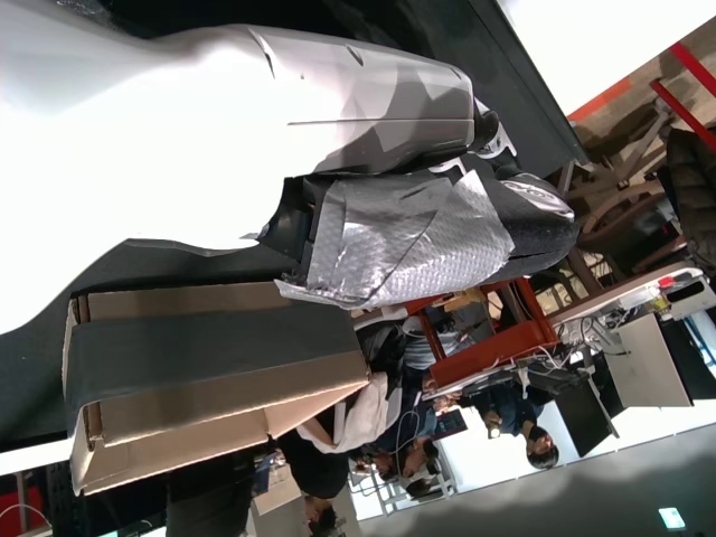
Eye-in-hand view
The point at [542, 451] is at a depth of 231 cm.
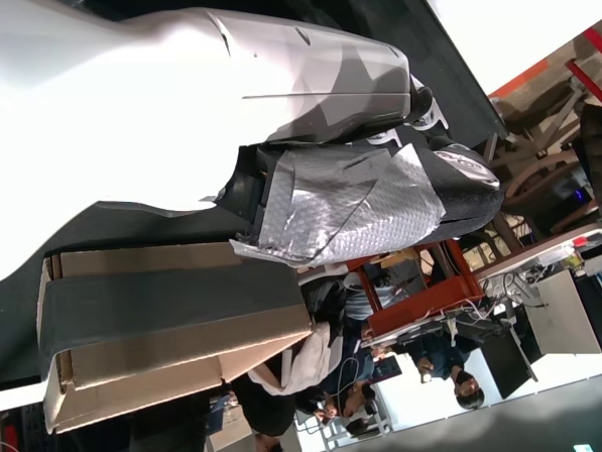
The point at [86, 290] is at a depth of 21 cm.
